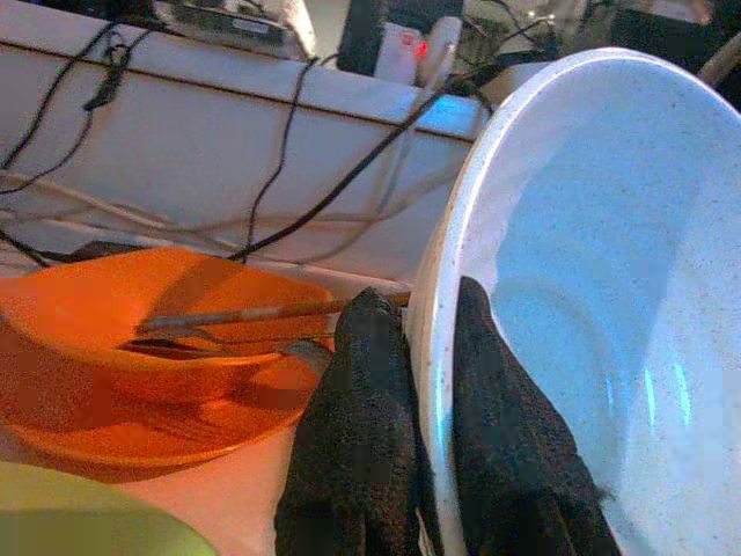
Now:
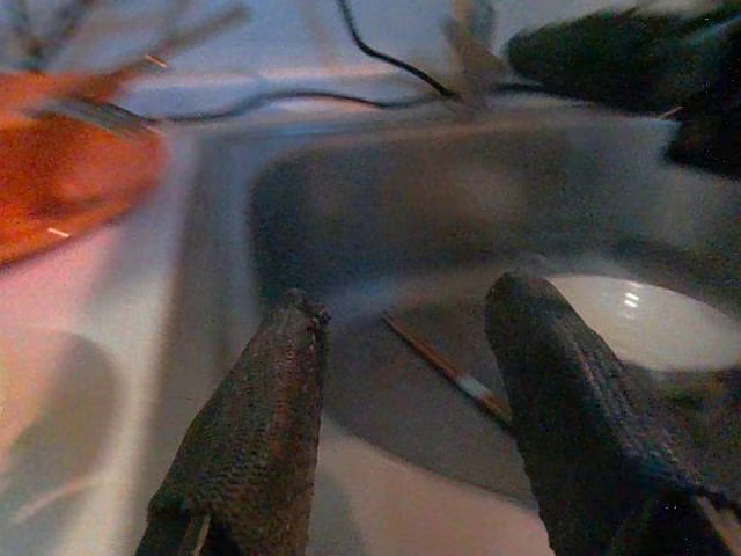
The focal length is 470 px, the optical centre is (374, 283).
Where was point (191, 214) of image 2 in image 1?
hidden
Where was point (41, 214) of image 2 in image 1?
[240, 399]
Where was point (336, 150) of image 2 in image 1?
hidden
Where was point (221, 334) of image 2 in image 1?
out of view
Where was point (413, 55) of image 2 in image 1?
hidden
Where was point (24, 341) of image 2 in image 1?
[229, 542]
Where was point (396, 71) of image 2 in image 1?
hidden
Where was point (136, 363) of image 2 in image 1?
out of view
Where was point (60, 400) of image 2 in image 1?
out of view
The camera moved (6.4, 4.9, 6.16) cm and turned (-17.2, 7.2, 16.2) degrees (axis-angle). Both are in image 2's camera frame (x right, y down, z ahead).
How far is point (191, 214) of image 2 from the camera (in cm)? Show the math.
In image 1: hidden, so can't triangulate
Estimated depth ≈ 26.9 cm
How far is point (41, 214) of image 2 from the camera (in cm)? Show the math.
In image 1: (240, 399)
Lens distortion: small
Corrected for the turn = (240, 399) rotated by (17.2, -7.2, -16.2) degrees = (199, 300)
Parallax in x = 199 - 41 = 158 px
Pixels from centre = 199 - 374 = -175 px
Depth = (focal length · move right - pixels from centre · move ahead) / parallax = (470 · 6.4 - (-175) · 6.16) / 158 = (3008 - (-1078)) / 158 = 4086 / 158 = 25.9 cm
